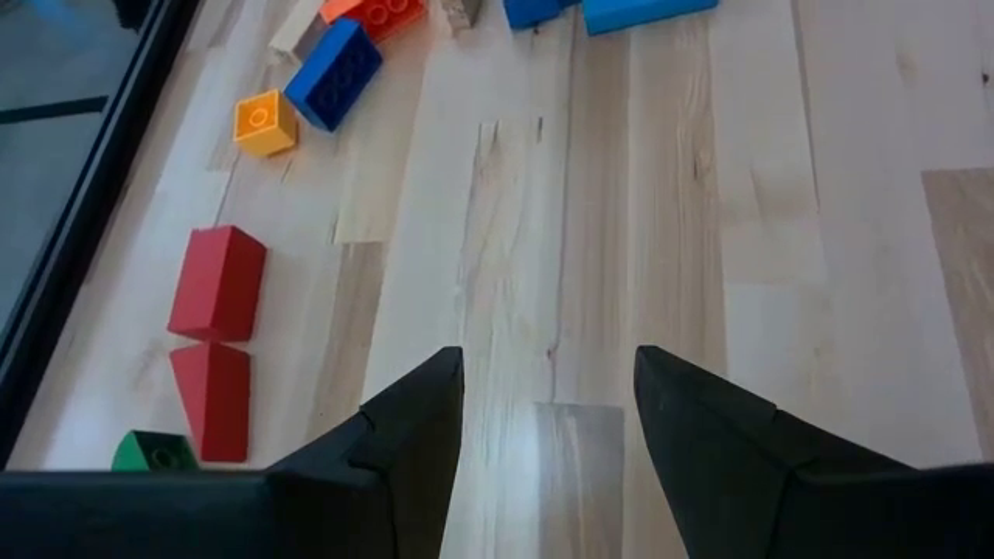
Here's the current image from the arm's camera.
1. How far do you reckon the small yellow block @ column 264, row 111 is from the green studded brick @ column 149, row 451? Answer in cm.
21.2
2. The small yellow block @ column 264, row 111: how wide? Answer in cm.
4.0
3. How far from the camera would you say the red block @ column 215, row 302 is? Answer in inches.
10.5
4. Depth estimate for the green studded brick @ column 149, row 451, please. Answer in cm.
24.5
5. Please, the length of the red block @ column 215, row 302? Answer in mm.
65
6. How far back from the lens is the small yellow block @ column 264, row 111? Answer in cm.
32.6
